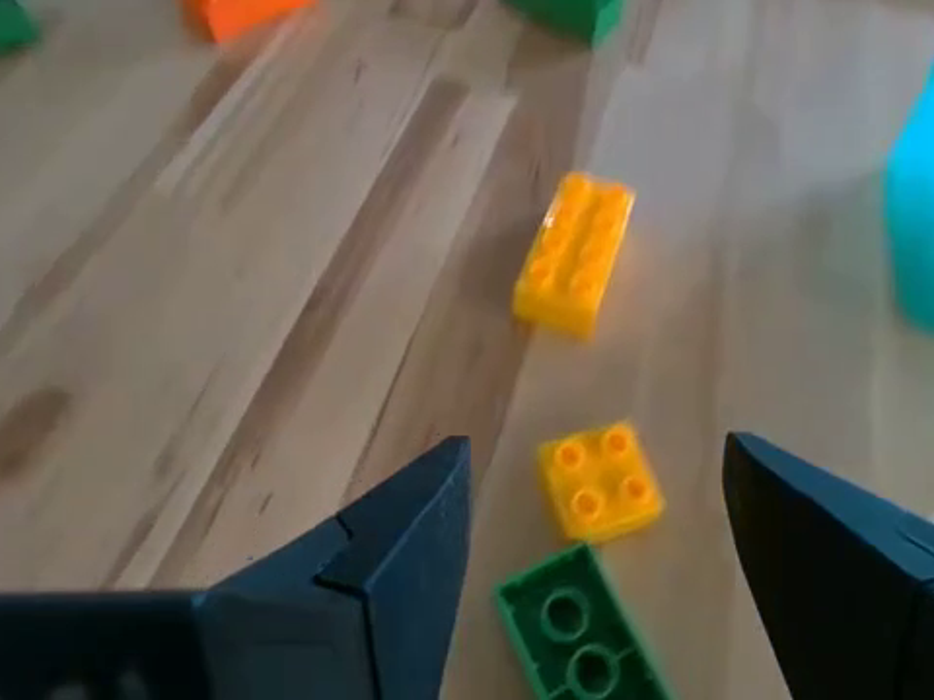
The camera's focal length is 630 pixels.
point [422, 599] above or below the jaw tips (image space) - Below.
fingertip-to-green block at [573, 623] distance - 4 inches.
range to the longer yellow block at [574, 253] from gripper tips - 6 inches.
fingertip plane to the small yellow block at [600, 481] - 3 inches.
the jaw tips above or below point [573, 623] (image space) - Above.
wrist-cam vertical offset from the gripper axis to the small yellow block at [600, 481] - Down 2 inches.
